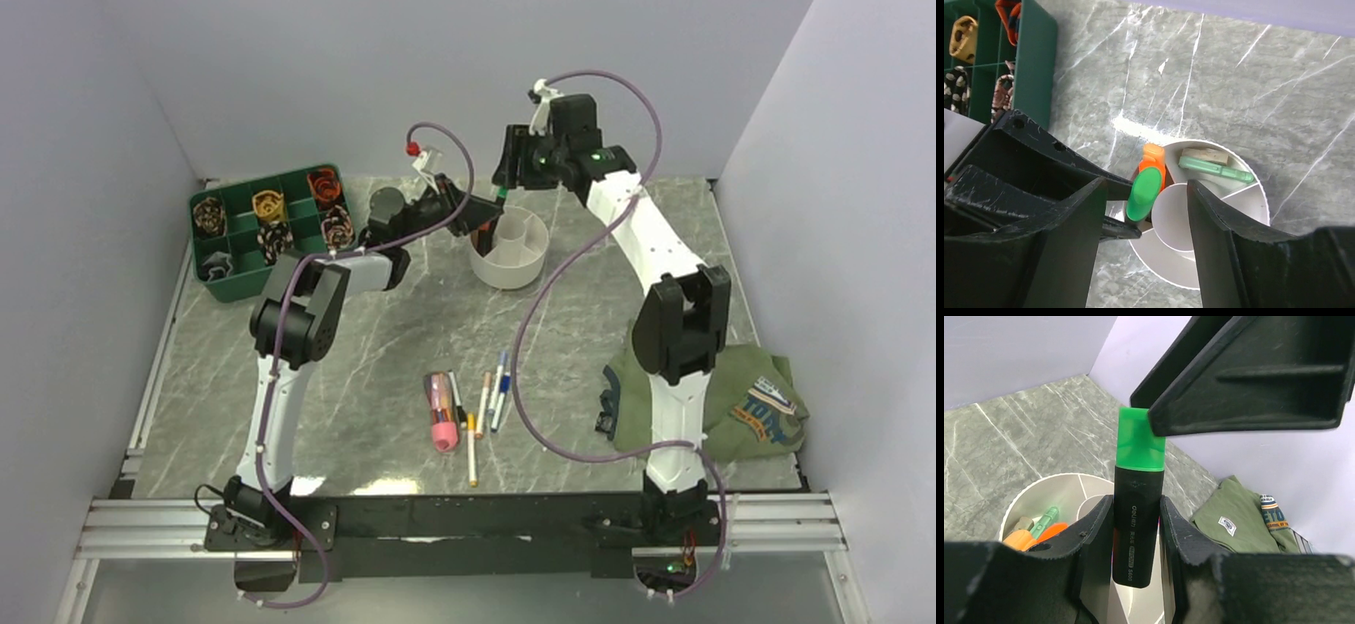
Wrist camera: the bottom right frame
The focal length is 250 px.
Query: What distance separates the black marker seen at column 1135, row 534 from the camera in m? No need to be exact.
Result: about 0.13 m
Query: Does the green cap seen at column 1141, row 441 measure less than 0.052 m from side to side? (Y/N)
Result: Y
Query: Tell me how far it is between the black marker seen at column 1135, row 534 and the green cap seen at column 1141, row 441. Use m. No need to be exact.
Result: about 0.05 m
